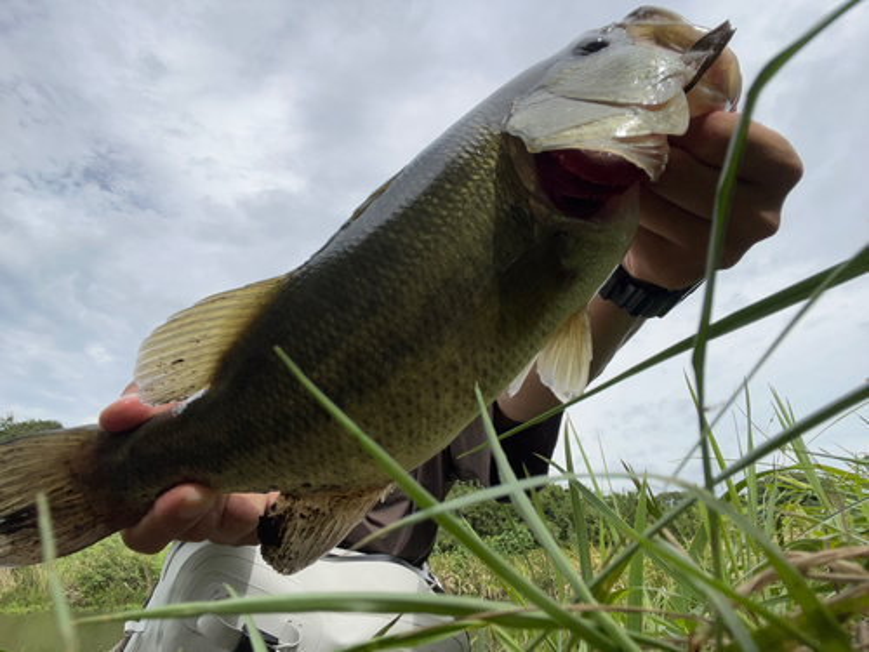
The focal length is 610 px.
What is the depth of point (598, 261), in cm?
26.4
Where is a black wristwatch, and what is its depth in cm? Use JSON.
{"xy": [642, 294], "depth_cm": 37.7}
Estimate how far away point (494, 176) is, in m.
0.26
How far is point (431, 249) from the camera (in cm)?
25.8
